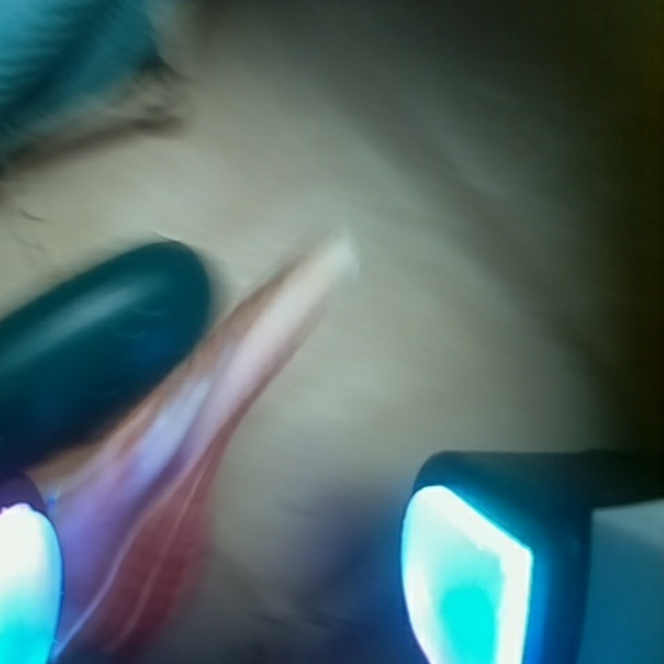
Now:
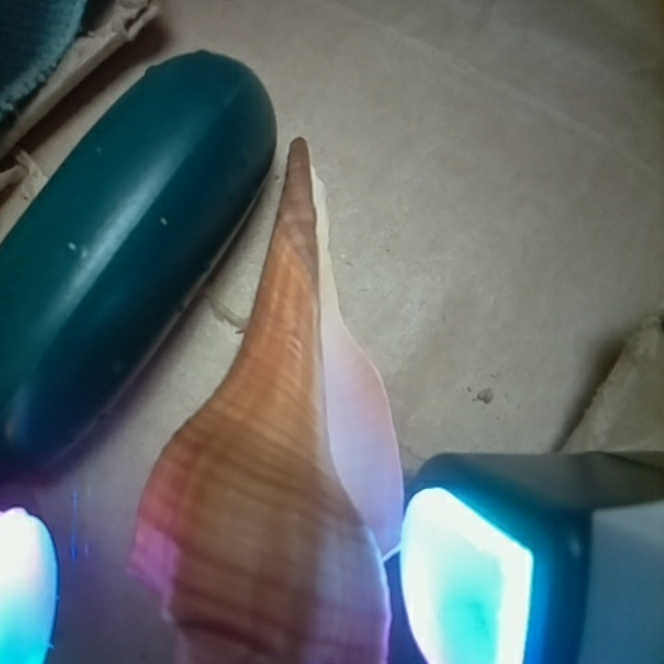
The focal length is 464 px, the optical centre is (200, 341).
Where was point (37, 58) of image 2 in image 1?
[67, 111]
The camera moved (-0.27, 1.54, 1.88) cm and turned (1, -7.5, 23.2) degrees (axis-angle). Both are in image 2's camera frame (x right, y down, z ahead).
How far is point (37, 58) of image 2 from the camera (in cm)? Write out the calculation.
Match in image 1: (67, 111)
Lens distortion: too large to triangulate
Depth by eye: about 7.6 cm
